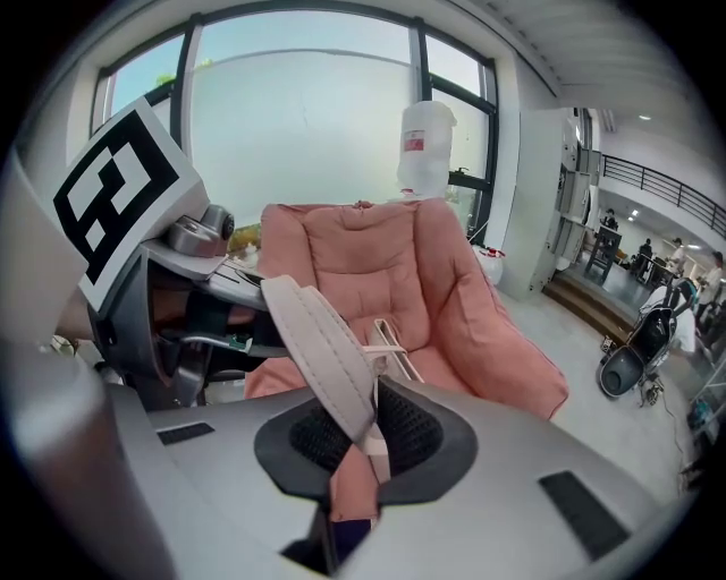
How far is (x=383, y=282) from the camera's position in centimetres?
57.6

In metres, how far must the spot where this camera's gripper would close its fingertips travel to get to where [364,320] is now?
0.46

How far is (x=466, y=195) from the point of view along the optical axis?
1557 millimetres

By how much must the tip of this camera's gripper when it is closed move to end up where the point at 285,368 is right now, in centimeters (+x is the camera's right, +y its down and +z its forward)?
(-15.2, 9.4, 19.3)

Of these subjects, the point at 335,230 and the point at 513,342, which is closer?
the point at 513,342

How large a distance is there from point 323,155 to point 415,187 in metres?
0.70

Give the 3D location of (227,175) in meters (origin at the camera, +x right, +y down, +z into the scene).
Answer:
(-0.922, -0.781, 0.813)

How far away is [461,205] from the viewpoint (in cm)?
160.3

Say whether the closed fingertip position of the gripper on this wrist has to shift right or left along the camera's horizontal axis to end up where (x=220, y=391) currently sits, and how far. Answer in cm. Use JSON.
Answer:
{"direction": "left", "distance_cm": 82.4}

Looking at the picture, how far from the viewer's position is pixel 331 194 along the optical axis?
113.2 centimetres

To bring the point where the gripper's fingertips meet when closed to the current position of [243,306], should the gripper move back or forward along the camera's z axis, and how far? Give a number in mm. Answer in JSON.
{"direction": "back", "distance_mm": 34}

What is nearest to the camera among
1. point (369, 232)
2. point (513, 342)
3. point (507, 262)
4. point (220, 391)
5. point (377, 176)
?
point (513, 342)

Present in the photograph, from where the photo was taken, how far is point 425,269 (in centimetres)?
56.0

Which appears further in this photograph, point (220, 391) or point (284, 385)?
point (220, 391)

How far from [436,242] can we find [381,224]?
0.19 meters

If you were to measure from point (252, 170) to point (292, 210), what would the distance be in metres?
0.83

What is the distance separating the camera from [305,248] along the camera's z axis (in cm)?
49.1

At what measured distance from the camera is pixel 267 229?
440 mm

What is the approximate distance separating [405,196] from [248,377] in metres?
0.96

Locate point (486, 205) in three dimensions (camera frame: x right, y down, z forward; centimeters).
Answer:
(130.8, -96.7, 155.6)

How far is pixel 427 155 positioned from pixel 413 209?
368mm

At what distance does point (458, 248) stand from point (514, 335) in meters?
0.30

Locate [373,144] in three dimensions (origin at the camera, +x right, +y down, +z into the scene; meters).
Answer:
(0.047, -1.085, 1.023)

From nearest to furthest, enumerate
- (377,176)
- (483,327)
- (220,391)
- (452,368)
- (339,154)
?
(483,327)
(452,368)
(220,391)
(339,154)
(377,176)

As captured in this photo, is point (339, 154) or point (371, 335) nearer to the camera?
point (371, 335)

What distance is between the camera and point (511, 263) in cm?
147.2

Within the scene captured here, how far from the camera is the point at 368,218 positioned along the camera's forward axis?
530 millimetres
